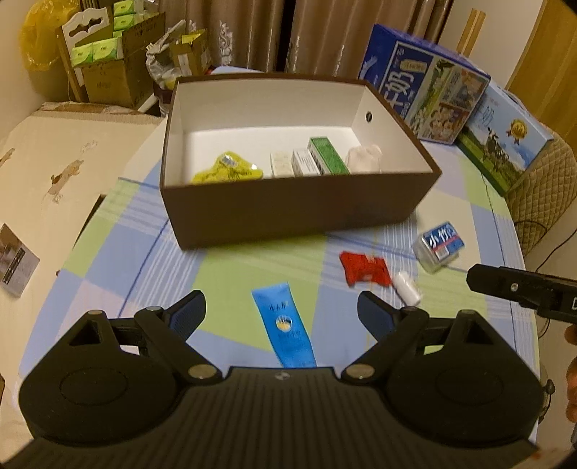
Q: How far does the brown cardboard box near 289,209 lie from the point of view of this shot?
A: Somewhere near 306 mm.
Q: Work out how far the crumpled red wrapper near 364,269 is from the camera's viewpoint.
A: I'd estimate 327 mm.
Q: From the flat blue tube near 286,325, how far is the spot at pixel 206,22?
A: Just about 1781 mm.
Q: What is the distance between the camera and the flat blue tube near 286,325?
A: The camera is 288 mm from the flat blue tube near 286,325.
